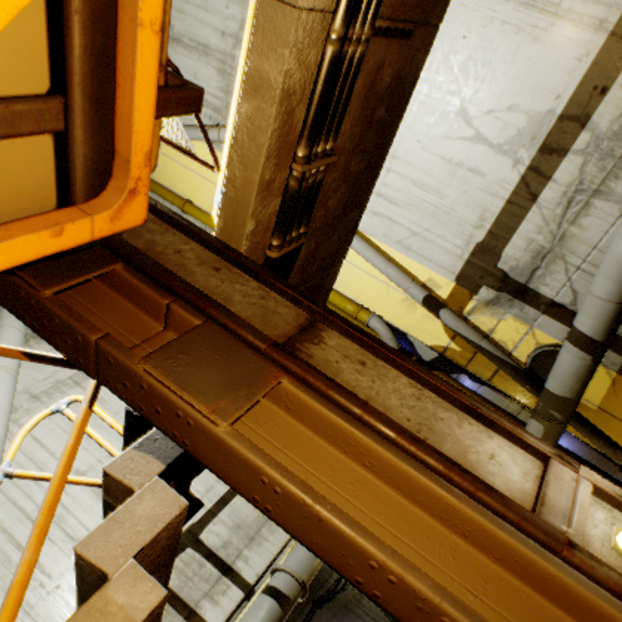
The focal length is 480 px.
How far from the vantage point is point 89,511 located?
686 cm

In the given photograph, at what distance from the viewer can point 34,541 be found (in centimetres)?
204

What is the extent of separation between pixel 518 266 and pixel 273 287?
245 inches

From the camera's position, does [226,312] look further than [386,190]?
No

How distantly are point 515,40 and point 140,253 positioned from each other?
6.50 meters

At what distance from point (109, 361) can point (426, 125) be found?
23.4ft

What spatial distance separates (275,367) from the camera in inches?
83.6

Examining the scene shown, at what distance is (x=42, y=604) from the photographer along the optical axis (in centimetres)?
565

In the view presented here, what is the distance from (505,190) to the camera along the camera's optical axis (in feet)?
25.1

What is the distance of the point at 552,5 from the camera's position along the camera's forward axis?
264 inches

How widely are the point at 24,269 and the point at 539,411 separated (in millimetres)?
7250

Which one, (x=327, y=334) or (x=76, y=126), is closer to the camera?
(x=76, y=126)

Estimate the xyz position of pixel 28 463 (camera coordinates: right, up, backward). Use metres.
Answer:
(-4.62, -2.51, -7.16)

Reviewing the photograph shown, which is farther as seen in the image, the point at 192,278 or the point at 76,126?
the point at 192,278

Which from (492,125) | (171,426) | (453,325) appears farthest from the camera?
(453,325)

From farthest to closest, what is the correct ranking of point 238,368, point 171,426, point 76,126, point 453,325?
point 453,325, point 238,368, point 171,426, point 76,126

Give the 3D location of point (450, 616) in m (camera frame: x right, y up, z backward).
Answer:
(0.46, -1.01, -1.48)

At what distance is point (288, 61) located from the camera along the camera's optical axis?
2.48m

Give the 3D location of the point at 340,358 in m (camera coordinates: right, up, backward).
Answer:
(0.15, -0.26, -2.47)

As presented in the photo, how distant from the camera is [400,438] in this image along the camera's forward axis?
206cm

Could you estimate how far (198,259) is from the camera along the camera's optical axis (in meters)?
2.81

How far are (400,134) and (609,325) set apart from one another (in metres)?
4.19

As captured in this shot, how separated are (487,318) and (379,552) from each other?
7.44m
